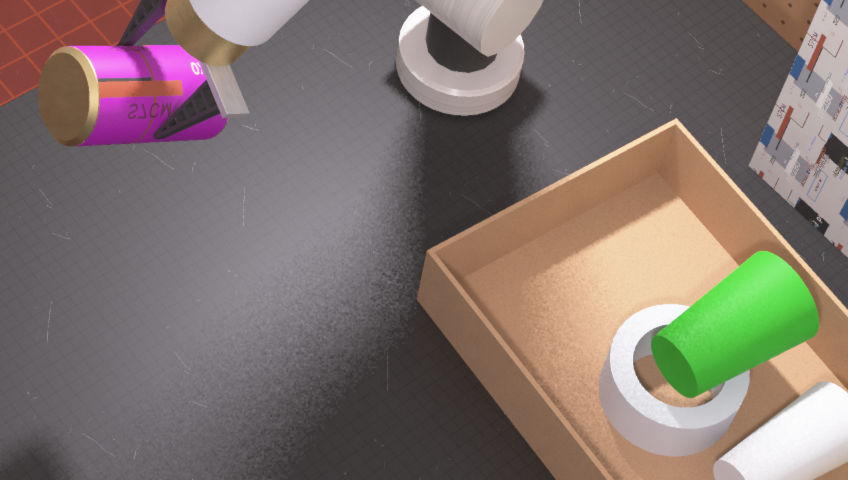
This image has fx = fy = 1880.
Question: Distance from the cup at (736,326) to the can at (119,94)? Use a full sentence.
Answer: As the crow flies, the can at (119,94) to the cup at (736,326) is 0.51 m.

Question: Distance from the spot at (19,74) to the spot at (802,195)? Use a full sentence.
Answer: As the crow flies, the spot at (802,195) to the spot at (19,74) is 1.35 m.

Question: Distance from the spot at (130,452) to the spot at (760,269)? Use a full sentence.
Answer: As the crow flies, the spot at (760,269) to the spot at (130,452) is 0.51 m.

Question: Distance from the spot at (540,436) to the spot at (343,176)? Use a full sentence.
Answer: As the crow flies, the spot at (343,176) to the spot at (540,436) is 0.30 m.

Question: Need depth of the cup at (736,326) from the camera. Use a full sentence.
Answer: Relative to the camera, the cup at (736,326) sits at a depth of 1.44 m.

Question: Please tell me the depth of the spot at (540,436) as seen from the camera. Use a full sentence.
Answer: The picture puts the spot at (540,436) at a depth of 1.47 m.

